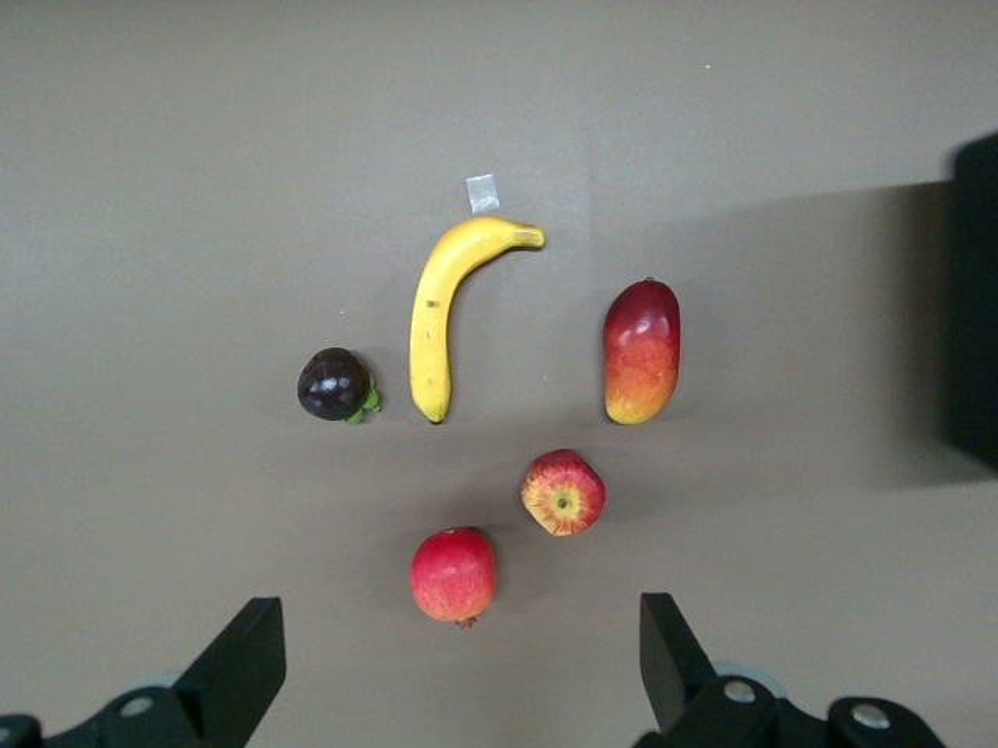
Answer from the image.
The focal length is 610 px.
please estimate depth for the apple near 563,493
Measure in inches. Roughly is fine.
20

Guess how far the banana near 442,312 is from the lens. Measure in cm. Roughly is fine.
51

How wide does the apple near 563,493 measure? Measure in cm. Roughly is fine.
6

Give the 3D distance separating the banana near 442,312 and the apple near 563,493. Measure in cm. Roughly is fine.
18

